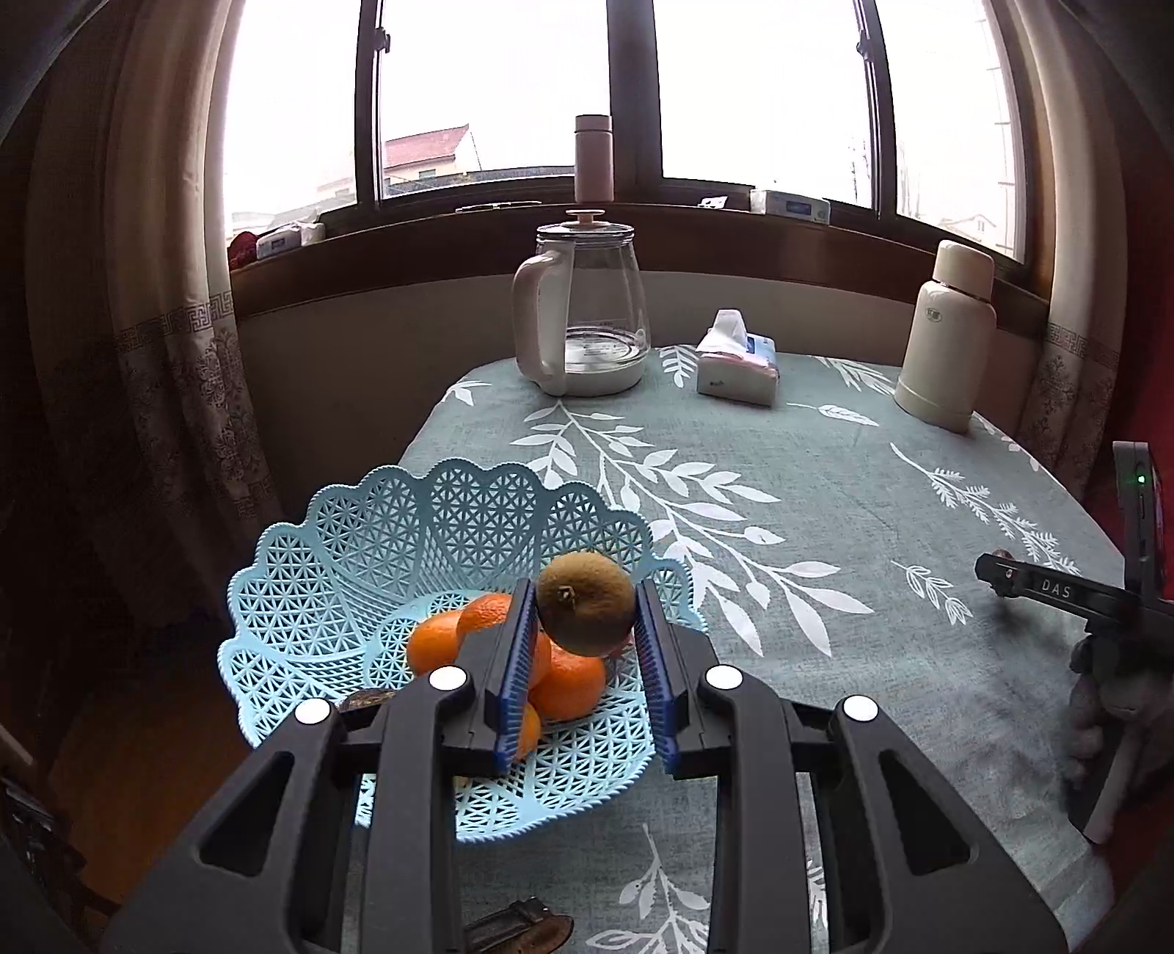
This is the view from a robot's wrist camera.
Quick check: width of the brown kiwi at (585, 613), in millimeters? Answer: I'd estimate 26 millimeters.
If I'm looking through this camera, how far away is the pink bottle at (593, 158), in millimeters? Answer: The depth is 599 millimeters.
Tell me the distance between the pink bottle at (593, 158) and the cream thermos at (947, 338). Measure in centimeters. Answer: Close to 59.1 centimeters.
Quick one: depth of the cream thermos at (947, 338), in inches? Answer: Somewhere near 16.2 inches.
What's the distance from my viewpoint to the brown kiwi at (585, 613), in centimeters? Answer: The camera is 11.0 centimeters from the brown kiwi at (585, 613).
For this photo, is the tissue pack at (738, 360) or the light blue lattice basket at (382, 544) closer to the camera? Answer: That would be the light blue lattice basket.
